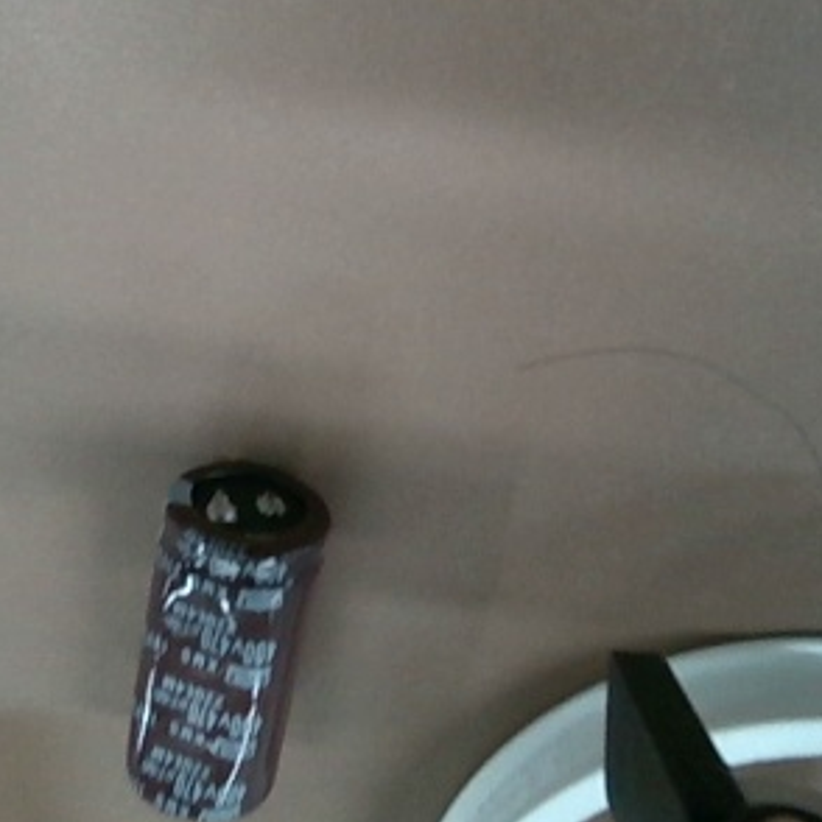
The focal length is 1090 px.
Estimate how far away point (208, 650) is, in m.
0.190
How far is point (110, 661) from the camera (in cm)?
22.5
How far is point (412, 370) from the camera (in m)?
0.200
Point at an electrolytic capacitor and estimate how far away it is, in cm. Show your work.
Position in the image: (225, 638)
Edges: (183, 817), (259, 464)
Apparent size = √((259 − 183)² + (817 − 464)²) = 361 px
Physical size ≈ 6.7 cm
Distance from the camera = focal length × physical size ÷ apparent size = 1090 × 6.7 ÷ 361 = 20.2 cm
